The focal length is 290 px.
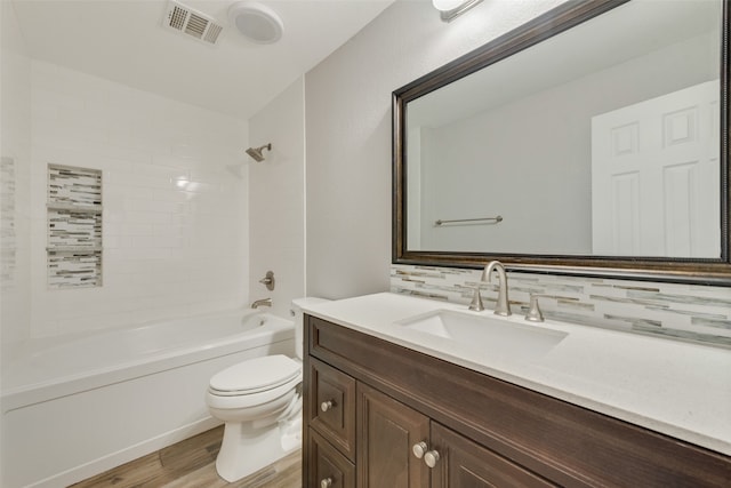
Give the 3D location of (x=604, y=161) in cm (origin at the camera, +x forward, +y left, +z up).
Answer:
(87, -73, 25)

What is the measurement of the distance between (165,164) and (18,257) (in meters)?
1.14

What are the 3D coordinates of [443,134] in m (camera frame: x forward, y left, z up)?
(1.30, -0.36, 0.50)

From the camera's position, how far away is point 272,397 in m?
1.41

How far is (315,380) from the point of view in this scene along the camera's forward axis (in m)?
1.08

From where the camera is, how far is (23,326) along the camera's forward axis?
1.71m

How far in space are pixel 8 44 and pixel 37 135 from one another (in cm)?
70

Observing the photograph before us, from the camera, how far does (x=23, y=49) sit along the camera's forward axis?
170 cm

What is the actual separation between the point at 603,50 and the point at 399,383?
1.17m

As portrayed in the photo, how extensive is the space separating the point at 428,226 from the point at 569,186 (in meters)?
0.56

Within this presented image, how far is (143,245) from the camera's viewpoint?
2.30 meters

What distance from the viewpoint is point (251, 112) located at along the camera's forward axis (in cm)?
271

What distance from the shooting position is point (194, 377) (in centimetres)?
173

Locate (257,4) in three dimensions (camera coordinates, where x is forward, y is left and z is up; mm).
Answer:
(1482, 560, 1245)

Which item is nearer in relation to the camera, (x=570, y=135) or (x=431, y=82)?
(x=570, y=135)

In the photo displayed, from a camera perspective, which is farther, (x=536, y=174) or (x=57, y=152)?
(x=57, y=152)

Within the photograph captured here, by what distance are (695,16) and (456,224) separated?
0.85 m

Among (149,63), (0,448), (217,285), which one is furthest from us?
(217,285)

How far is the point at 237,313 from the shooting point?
100 inches

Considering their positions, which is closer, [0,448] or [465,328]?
[465,328]

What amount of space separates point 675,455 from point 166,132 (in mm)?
3173

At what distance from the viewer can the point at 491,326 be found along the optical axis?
0.95m

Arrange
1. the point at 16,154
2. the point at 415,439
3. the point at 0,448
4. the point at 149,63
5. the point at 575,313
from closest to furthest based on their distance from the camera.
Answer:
the point at 415,439
the point at 575,313
the point at 0,448
the point at 16,154
the point at 149,63
